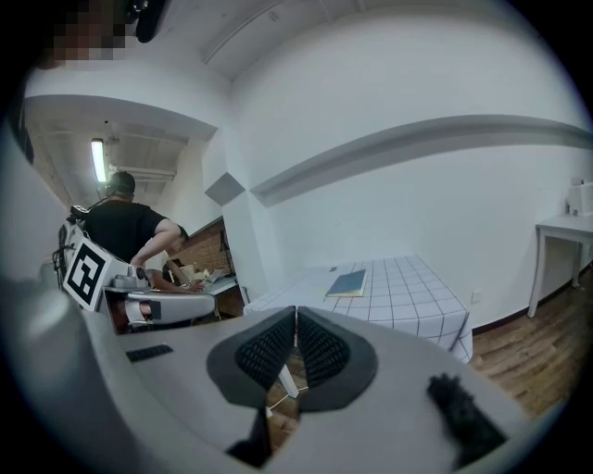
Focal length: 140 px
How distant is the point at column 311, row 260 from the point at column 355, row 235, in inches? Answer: 14.7
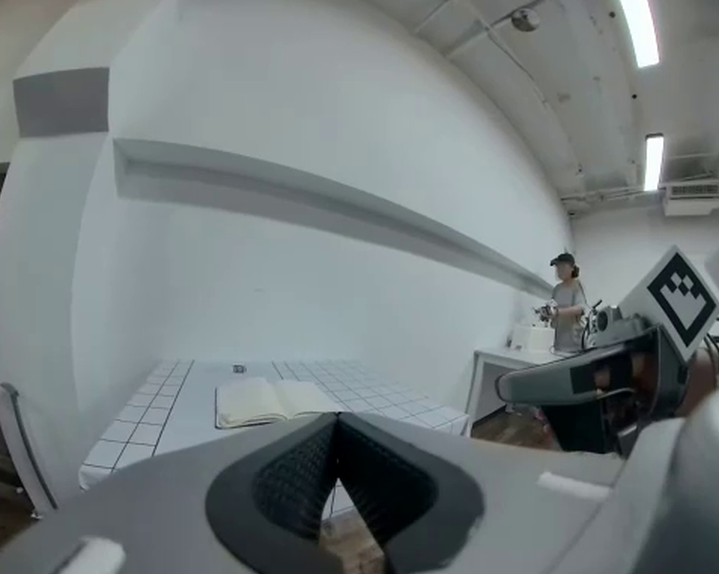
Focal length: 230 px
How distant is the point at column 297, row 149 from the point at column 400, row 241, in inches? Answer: 26.0
